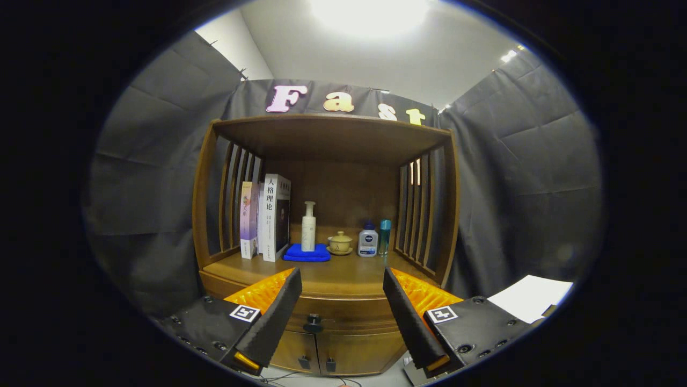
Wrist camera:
Q1. Report the depth value at the spot at pixel x=320, y=146.
[A] 11.7 in [B] 7.7 in [C] 17.8 in [D] 5.1 in
A1. C

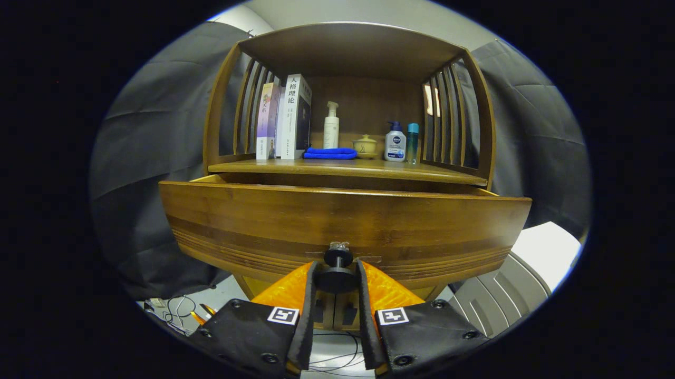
Q2. Report the depth value at the spot at pixel x=398, y=152.
[A] 32.4 in [B] 18.1 in [C] 58.1 in [D] 10.1 in
A2. B

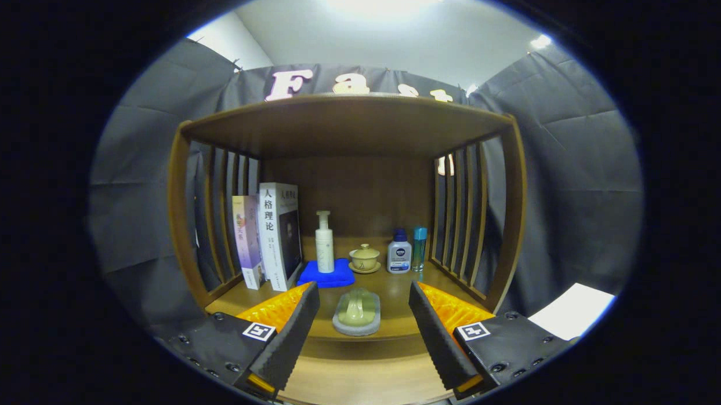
Q3. Report the depth value at the spot at pixel x=348, y=244.
[A] 20.9 in [B] 36.0 in [C] 12.2 in
A3. A

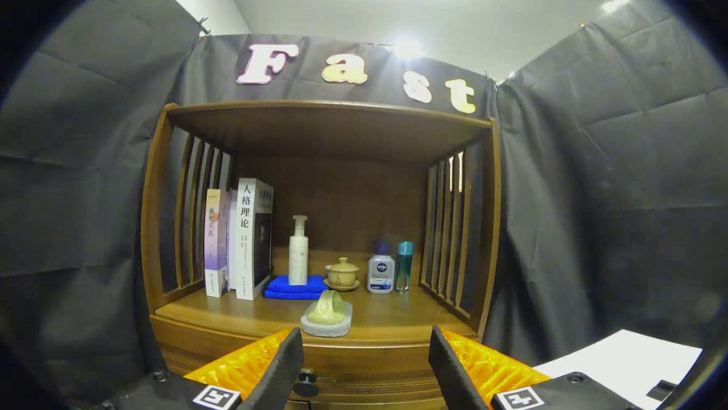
Q4. Report the depth value at the spot at pixel x=351, y=350.
[A] 12.3 in [B] 18.1 in
A4. A

